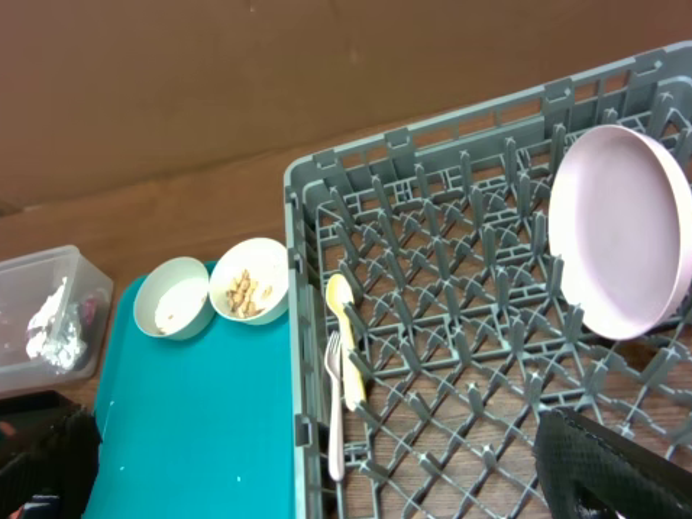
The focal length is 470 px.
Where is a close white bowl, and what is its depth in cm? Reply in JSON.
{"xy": [624, 226], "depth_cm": 40.5}
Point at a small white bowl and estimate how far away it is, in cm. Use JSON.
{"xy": [173, 287], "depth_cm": 69.2}
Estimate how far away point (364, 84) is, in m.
0.674
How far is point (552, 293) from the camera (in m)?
0.491
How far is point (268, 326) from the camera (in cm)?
61.7
